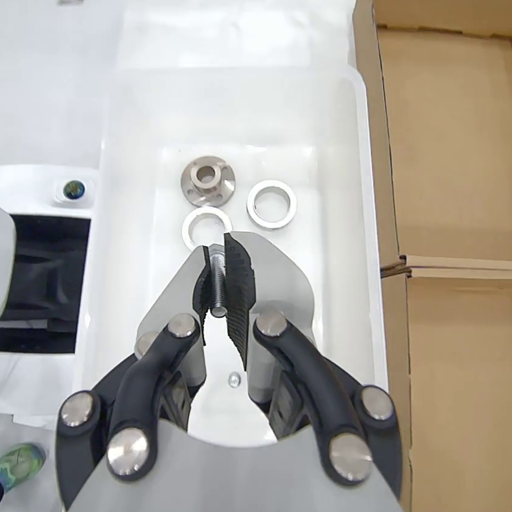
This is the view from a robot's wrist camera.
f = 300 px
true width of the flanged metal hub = 0.055 m.
